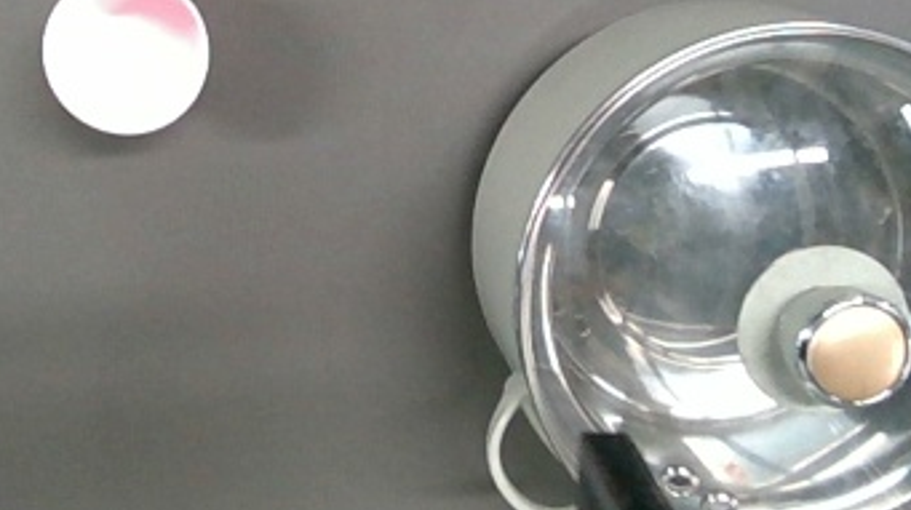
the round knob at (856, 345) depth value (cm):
38.7
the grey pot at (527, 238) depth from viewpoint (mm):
445
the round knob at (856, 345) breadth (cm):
3.9
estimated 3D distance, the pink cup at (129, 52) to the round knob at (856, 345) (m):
0.334
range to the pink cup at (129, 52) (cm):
49.6
